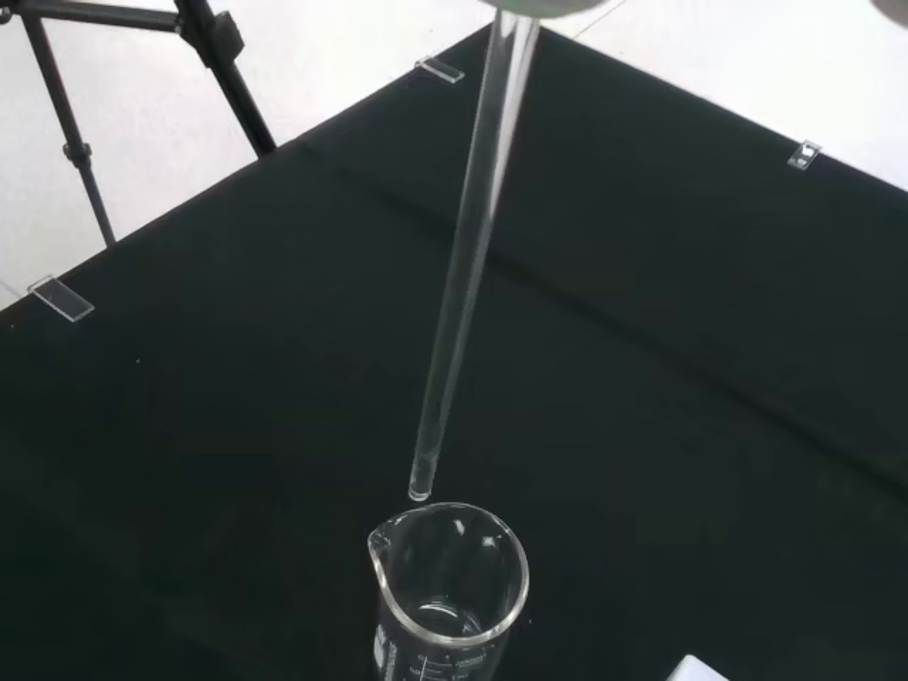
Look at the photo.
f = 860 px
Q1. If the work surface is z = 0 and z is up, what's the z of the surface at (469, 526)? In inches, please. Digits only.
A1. 3.4

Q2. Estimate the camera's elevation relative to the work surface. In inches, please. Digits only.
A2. 17.7

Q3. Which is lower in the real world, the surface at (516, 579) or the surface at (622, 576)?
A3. surface at (622, 576)

